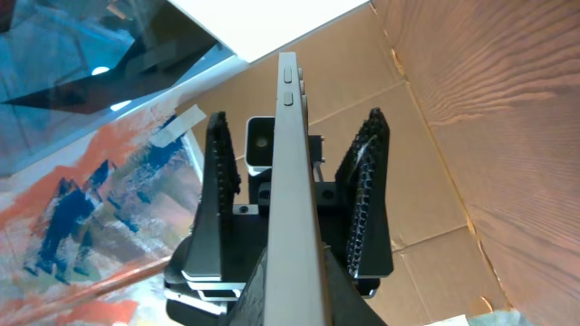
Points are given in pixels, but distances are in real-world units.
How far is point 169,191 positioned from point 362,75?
0.614 meters

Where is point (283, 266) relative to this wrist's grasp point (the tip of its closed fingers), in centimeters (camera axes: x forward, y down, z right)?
(-3.0, -1.1, -0.1)

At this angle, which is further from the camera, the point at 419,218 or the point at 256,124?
the point at 419,218

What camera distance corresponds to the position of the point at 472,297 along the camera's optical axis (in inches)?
28.25

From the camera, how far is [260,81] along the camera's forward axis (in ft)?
2.512

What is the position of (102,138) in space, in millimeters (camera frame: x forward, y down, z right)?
(880, -70, -556)

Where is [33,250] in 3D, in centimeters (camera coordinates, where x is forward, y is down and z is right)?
(97.5, 29.8, -85.1)

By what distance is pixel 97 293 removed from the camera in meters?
0.941

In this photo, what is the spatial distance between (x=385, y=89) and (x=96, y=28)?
63.0cm

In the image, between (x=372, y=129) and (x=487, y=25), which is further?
(x=487, y=25)

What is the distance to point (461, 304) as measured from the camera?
725 millimetres

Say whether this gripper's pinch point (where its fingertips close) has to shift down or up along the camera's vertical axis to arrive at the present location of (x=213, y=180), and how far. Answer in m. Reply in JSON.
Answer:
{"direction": "up", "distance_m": 0.027}

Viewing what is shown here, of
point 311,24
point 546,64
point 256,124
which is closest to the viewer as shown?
point 256,124

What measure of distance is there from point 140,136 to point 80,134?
0.697 feet

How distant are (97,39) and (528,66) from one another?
0.719 metres

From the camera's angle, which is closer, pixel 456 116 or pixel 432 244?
pixel 456 116

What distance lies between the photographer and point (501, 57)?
1.059 feet

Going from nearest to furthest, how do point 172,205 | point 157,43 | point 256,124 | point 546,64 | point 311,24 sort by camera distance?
point 256,124, point 546,64, point 157,43, point 311,24, point 172,205

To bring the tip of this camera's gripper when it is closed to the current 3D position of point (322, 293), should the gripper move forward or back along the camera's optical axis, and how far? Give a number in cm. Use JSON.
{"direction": "back", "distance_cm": 3.5}

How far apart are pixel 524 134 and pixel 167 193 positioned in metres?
0.817

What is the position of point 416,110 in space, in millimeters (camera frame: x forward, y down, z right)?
(693, -122, 305)

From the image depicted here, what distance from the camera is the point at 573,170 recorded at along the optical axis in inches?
11.38

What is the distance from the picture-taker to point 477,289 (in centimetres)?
71.2

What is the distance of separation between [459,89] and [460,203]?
35.1cm

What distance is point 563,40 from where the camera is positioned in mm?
237

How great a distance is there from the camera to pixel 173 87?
81.9cm

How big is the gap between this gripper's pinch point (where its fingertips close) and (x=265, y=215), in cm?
8.3
